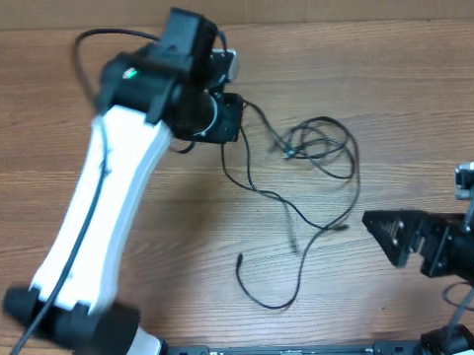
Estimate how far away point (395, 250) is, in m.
0.494
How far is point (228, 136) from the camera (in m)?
0.599
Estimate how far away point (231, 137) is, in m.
0.598
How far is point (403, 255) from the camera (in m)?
0.488
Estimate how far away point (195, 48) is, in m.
0.509
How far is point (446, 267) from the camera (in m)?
0.498
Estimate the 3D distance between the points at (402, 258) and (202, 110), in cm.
28.9
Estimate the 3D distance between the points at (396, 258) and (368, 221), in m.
0.067
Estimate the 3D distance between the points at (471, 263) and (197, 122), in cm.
34.8
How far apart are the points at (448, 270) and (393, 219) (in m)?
0.082
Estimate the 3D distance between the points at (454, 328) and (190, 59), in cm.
57.1
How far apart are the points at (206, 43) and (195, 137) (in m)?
0.140
